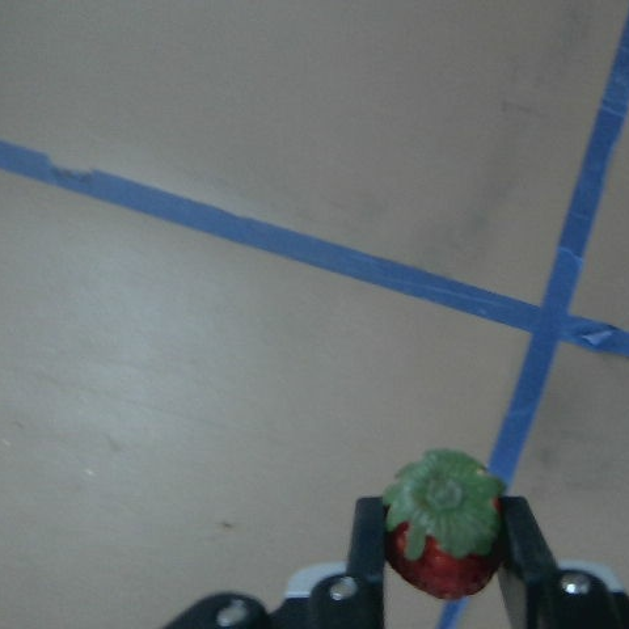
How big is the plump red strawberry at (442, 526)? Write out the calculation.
Actual size ≈ 3.4 cm
Endpoints: (441, 598), (444, 450)
Size in pixels = √((444 − 441)² + (598 − 450)²) = 148 px
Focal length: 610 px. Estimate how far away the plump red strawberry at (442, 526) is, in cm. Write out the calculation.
Distance = focal length × actual size ÷ size in pixels = 610 × 3.4 ÷ 148 = 14.0 cm
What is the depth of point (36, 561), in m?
0.244
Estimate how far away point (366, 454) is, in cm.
23.3
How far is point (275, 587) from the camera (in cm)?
24.1
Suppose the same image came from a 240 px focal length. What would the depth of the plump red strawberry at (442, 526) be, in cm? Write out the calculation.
Distance = focal length × actual size ÷ size in pixels = 240 × 3.4 ÷ 148 = 5.5 cm
